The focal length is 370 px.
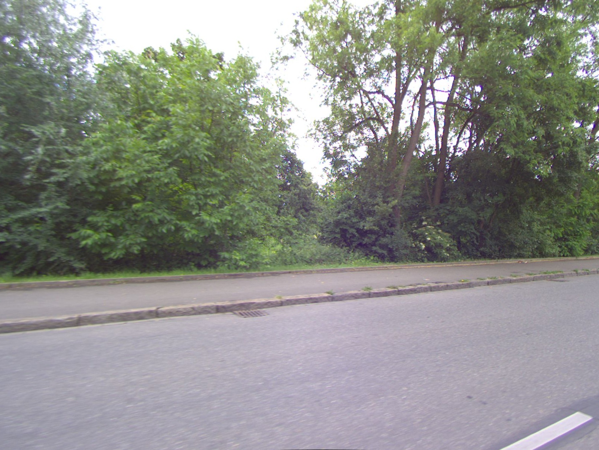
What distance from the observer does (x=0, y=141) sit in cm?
856

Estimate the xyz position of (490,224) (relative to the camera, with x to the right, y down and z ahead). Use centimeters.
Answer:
(854, -3, 1590)

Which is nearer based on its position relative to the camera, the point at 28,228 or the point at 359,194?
the point at 28,228

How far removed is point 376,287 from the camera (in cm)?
823

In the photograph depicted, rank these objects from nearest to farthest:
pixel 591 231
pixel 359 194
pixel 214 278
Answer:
1. pixel 214 278
2. pixel 359 194
3. pixel 591 231

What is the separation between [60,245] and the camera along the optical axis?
380 inches

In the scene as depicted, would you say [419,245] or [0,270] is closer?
[0,270]

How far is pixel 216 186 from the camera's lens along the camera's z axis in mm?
9810

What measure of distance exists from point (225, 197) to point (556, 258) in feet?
46.1

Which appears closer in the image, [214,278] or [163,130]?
[214,278]

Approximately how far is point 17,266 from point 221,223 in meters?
4.89

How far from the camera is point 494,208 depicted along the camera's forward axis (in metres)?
16.0

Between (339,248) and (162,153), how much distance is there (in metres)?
6.54

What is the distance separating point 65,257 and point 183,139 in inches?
155

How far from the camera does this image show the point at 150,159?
881 cm

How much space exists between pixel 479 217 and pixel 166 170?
43.7ft

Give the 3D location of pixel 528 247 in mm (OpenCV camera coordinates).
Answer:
(10908, 1038, 16848)

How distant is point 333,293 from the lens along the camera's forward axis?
767cm

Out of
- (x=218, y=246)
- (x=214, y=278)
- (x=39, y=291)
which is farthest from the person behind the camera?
(x=218, y=246)

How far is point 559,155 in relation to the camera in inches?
514

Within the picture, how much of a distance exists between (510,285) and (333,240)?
6216 millimetres

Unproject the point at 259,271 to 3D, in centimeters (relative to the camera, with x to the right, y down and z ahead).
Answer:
(-102, 114, 954)

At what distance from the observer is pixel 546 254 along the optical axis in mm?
16317
